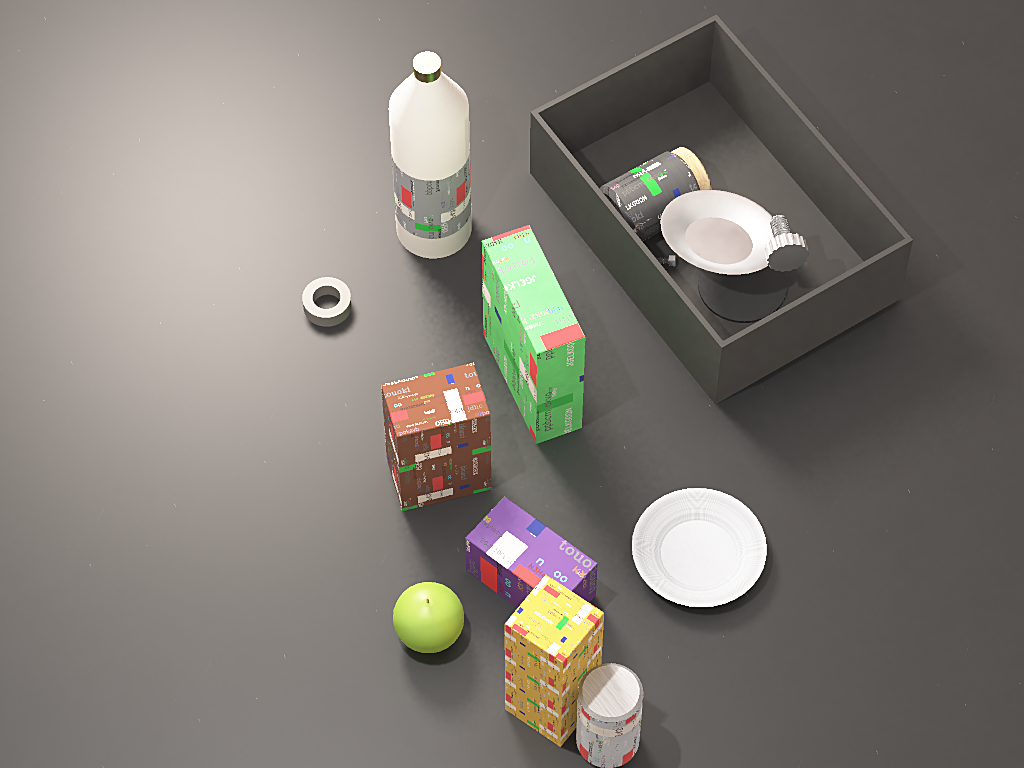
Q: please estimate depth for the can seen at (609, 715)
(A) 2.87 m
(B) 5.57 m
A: (A)
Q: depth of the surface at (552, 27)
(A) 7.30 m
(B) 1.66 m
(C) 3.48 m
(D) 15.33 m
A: (C)
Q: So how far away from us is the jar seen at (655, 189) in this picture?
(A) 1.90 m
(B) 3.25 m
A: (B)
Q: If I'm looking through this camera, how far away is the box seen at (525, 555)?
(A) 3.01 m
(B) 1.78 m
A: (A)
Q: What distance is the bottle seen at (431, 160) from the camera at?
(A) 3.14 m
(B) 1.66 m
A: (A)
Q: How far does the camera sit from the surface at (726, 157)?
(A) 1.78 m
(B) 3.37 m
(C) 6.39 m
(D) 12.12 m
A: (B)
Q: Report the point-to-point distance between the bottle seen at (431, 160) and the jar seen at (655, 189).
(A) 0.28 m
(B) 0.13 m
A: (A)
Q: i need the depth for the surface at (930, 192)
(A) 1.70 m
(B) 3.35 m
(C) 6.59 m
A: (B)
